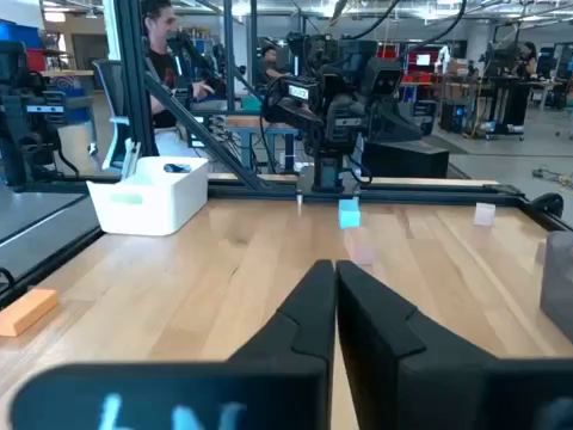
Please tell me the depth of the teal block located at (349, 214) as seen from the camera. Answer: 63 cm.
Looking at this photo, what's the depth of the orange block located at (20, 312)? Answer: Looks like 40 cm.
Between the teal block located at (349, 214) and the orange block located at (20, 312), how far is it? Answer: Just about 45 cm.
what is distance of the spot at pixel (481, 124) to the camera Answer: I'd estimate 457 cm.
